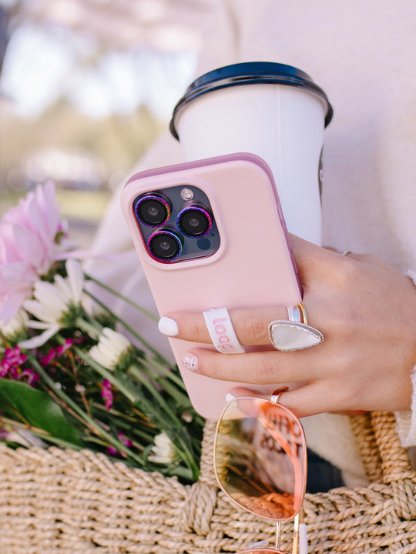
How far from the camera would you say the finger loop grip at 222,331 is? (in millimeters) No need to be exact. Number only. 298
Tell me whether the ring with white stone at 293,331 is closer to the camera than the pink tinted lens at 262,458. yes
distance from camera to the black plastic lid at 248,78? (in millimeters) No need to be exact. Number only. 299
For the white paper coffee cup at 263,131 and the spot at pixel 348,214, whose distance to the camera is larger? spot at pixel 348,214
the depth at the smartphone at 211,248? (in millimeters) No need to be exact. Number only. 289
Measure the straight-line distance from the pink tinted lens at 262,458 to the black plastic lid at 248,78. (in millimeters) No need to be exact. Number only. 211
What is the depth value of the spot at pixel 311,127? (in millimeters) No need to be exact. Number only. 320
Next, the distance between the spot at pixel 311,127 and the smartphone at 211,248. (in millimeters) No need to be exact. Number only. 95
